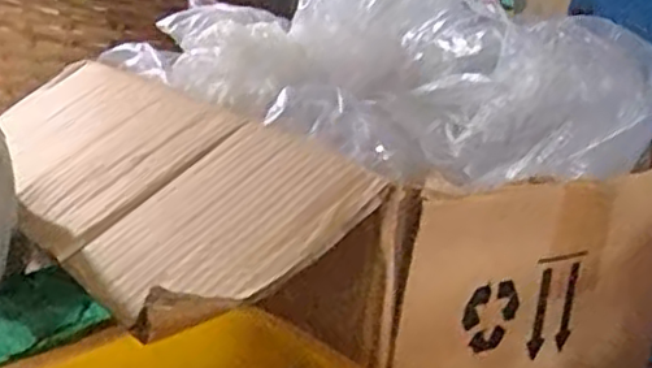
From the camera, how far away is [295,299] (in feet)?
1.750

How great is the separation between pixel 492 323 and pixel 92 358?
24.8 cm

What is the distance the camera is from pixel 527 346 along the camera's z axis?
1.902 feet

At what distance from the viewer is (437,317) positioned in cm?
52.5

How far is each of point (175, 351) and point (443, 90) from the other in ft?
0.858

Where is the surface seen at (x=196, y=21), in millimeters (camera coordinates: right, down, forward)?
(-116, -146, 744)

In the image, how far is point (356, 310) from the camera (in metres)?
0.511

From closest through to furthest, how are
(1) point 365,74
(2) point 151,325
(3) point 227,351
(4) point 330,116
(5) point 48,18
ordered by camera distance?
(2) point 151,325 → (3) point 227,351 → (4) point 330,116 → (1) point 365,74 → (5) point 48,18

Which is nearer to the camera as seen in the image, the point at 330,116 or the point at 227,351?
the point at 227,351

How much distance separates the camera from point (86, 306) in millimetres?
536

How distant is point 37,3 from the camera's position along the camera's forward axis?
40.10 inches

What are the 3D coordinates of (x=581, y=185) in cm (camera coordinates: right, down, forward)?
(17.1, 0.1, 56.3)

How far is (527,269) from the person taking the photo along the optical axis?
549mm

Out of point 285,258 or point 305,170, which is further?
point 305,170

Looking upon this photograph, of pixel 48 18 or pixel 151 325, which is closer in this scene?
pixel 151 325

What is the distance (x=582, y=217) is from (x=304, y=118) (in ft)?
0.689

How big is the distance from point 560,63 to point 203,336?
311 millimetres

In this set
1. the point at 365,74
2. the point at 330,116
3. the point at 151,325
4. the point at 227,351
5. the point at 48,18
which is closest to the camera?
the point at 151,325

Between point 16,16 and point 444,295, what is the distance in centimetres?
75.1

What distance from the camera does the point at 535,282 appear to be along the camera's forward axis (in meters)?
0.561

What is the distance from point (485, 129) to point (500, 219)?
118 millimetres

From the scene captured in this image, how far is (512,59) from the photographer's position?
0.525m

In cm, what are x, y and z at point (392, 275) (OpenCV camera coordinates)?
(3.9, 5.3, 49.8)
